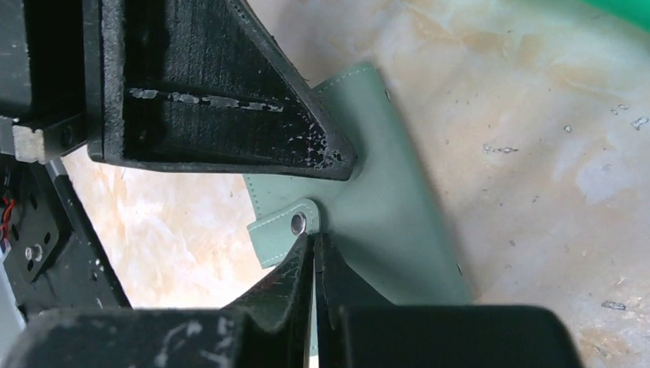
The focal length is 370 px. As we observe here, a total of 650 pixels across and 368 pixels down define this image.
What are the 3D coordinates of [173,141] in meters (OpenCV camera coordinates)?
(-0.050, -0.014, 0.121)

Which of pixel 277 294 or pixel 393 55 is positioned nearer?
pixel 277 294

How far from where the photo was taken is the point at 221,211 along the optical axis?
203 millimetres

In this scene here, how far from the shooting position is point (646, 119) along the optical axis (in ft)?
0.373

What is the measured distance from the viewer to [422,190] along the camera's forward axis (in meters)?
0.146

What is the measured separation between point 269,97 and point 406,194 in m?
0.065

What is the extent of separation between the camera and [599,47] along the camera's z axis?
4.71 inches

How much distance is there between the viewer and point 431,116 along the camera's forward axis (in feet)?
0.481

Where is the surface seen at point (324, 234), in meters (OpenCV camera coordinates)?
(0.000, 0.020, 0.142)

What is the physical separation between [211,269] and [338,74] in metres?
0.126

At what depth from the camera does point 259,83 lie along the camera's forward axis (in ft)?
0.397

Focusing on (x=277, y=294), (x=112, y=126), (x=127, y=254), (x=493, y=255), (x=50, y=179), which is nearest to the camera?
(x=277, y=294)

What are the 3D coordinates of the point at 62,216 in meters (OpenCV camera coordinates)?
(-0.199, 0.024, 0.278)

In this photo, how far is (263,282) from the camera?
0.094m

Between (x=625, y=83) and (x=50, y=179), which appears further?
(x=50, y=179)

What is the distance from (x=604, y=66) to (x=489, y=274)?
0.261 ft

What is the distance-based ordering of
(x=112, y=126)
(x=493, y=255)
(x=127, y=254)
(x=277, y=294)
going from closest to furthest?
(x=277, y=294)
(x=112, y=126)
(x=493, y=255)
(x=127, y=254)

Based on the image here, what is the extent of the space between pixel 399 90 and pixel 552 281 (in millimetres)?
91

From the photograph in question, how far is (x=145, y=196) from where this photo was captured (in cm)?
23.7

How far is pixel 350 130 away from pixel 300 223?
4.7cm

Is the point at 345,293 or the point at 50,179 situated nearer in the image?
the point at 345,293

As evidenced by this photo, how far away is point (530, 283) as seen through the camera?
0.424 ft

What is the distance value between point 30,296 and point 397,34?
34.6 centimetres
